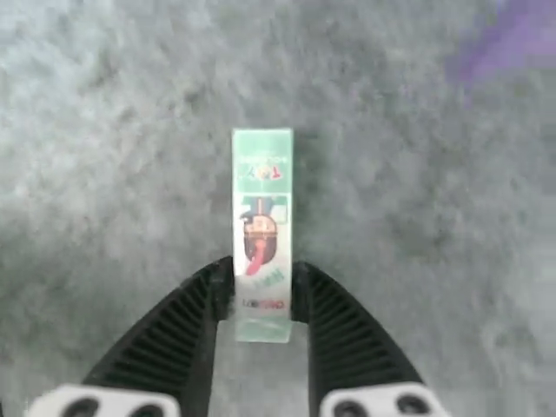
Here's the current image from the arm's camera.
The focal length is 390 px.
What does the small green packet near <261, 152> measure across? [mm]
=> My estimate is 17 mm.
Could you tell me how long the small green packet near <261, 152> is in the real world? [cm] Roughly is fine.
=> I'd say 6 cm.
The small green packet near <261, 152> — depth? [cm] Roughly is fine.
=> Roughly 11 cm from the viewpoint.
